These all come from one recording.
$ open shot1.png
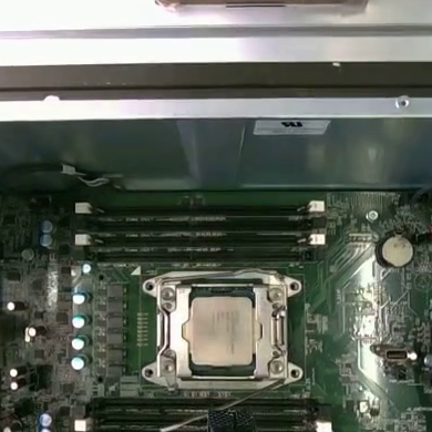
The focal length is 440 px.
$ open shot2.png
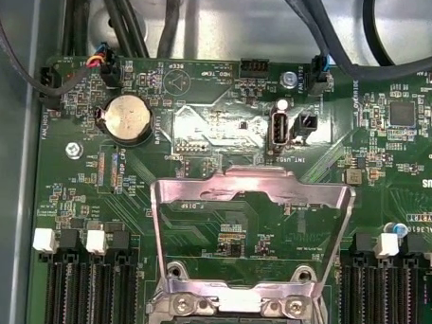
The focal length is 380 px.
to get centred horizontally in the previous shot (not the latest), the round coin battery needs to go left.
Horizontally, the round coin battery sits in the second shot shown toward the left.
